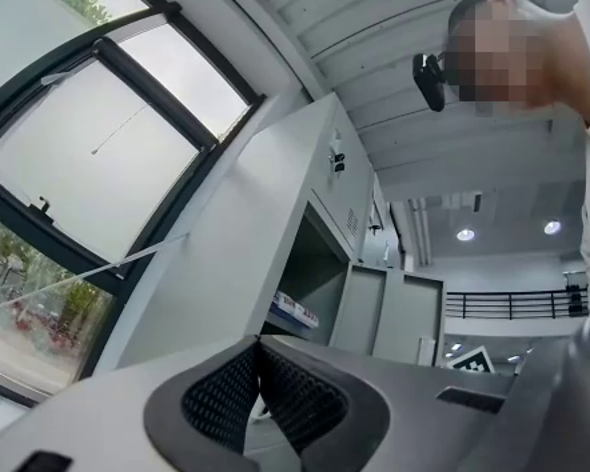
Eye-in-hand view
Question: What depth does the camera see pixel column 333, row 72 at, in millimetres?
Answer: 1365 millimetres

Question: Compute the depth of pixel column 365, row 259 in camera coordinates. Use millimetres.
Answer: 615 millimetres

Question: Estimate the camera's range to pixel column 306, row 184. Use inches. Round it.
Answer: 15 inches

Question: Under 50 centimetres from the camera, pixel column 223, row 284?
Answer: yes

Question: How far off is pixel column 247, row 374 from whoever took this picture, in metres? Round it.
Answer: 0.09 metres

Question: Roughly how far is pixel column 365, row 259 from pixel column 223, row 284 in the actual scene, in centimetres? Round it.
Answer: 44 centimetres

